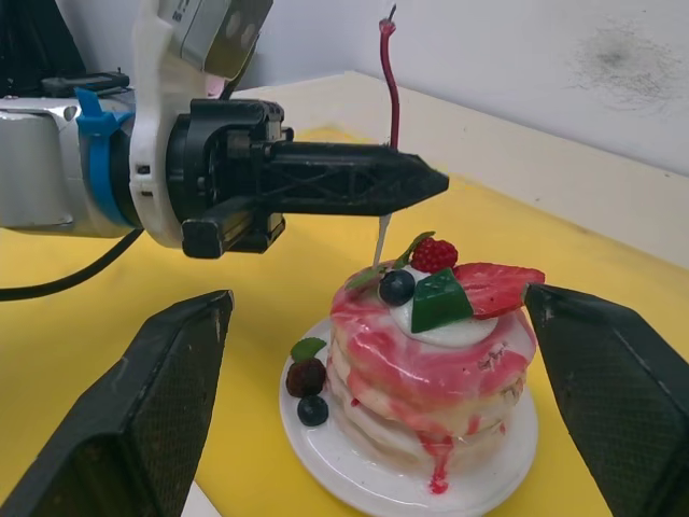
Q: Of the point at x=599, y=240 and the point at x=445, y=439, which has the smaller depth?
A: the point at x=445, y=439
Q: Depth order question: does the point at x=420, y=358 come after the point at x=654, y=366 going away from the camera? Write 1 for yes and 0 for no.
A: 1
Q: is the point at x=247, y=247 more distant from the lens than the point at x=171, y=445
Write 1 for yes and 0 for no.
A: 1
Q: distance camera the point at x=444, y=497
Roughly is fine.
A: 168 mm
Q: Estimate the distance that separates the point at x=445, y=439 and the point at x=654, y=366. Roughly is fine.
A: 113 mm
